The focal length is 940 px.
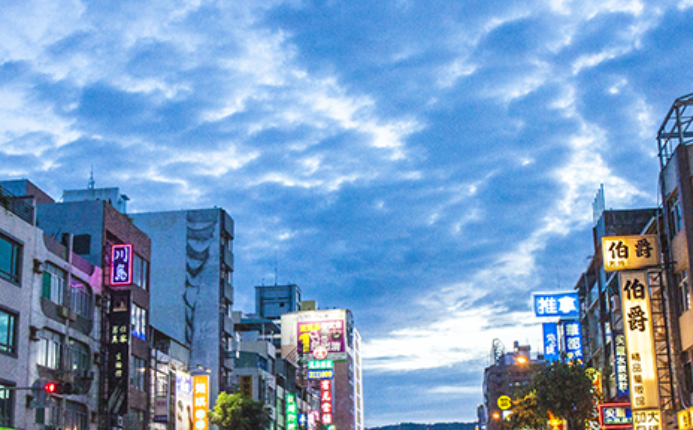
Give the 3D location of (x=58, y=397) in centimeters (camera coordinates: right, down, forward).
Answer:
(-1674, 1068, 5513)

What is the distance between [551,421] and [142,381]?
29275 mm

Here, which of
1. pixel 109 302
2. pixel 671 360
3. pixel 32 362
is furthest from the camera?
pixel 109 302

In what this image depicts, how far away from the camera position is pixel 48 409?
177 feet

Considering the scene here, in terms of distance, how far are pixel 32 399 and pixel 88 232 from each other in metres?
15.4

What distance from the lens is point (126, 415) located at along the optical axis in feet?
209

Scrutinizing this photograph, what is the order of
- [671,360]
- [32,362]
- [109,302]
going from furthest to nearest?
[109,302] → [32,362] → [671,360]

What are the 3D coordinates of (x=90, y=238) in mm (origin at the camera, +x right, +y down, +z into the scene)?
(-17095, 1581, 63700)

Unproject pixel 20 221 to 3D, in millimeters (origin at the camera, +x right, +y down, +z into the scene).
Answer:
(-17749, 398, 52071)

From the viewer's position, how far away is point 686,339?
41841 mm

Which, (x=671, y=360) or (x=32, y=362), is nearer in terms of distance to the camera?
(x=671, y=360)

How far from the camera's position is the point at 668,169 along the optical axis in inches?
1740

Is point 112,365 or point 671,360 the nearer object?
point 671,360

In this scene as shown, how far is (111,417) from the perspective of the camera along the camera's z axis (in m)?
61.2

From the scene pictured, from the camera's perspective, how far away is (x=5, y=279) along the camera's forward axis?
50.1 m

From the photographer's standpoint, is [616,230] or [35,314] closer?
[35,314]

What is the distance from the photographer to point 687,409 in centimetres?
4012

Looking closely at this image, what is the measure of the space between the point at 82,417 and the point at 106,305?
783cm

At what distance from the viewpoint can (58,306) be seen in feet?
182

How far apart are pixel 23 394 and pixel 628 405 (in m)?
33.2

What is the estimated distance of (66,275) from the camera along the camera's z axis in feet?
188

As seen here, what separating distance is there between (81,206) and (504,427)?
36291 millimetres

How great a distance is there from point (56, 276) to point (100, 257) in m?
7.06
